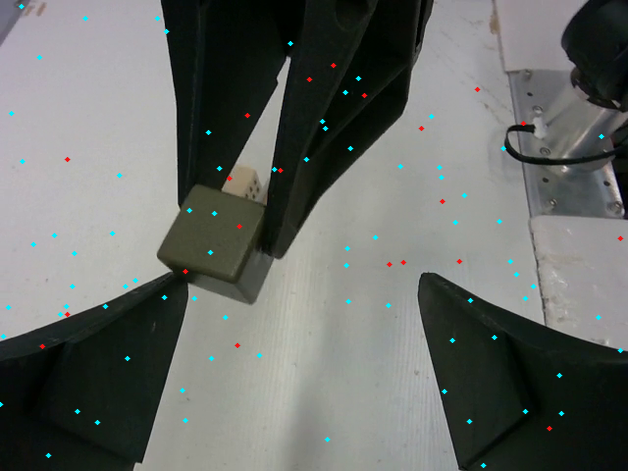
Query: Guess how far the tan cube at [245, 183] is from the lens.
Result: 14.1 in
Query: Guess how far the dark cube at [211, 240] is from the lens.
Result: 5.0 in
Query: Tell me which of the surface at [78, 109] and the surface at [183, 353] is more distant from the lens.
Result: The surface at [78, 109]
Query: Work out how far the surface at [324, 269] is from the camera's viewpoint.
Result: 15.0 in
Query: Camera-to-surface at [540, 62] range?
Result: 18.7 in
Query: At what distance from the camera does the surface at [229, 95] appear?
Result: 5.3 in
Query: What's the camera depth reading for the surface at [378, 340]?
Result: 13.7 in
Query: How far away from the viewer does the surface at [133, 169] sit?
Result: 17.5 in
